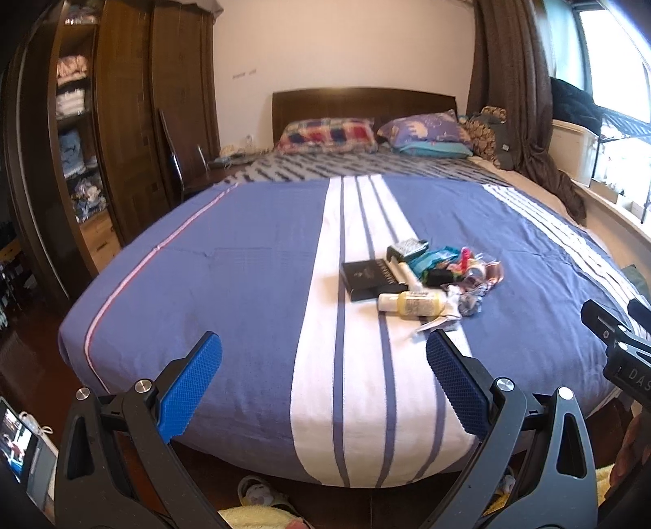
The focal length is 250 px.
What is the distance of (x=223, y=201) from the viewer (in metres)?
0.76

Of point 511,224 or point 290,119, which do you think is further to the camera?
point 290,119

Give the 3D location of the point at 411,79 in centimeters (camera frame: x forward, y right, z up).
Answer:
(148.8, 66.1, 142.9)

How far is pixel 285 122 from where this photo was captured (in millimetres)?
1697

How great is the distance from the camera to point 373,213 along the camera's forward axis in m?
0.60

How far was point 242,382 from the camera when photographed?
0.782ft

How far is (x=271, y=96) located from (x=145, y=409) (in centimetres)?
216.2

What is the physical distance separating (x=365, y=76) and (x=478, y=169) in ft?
3.72

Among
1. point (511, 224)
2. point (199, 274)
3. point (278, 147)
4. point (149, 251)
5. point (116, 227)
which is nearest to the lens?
point (199, 274)

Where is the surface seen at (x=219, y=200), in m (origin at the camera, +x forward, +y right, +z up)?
(0.766, -0.357, 0.208)

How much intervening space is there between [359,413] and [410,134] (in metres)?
1.58

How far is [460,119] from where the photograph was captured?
1.52m

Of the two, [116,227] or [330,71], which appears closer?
[116,227]

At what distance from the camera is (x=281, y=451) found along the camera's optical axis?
21.6 centimetres

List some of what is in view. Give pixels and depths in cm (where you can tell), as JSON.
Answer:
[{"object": "green carton", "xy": [407, 248], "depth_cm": 39.8}, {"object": "yellow bottle", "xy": [415, 303], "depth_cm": 28.9}, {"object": "black box", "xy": [368, 279], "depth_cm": 34.6}, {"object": "blue striped bedspread", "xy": [228, 285], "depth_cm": 38.1}, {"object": "chair", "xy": [179, 163], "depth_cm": 132.1}, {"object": "tall dark wardrobe", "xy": [122, 122]}]

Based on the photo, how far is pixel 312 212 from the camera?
626mm

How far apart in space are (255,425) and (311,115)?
1935mm

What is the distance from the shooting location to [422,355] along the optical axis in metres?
0.25
